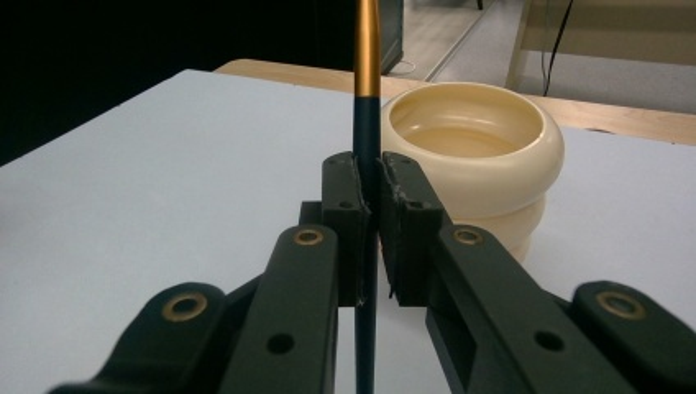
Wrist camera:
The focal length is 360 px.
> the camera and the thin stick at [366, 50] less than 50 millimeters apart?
no
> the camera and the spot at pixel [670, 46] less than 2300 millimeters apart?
yes
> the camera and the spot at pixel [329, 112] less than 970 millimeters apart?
yes
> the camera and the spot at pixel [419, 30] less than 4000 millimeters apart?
yes
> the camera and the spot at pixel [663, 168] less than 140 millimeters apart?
no
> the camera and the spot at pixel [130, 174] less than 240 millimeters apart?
no
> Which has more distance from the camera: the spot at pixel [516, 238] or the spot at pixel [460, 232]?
the spot at pixel [516, 238]
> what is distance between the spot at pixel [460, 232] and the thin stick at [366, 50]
about 61 millimeters
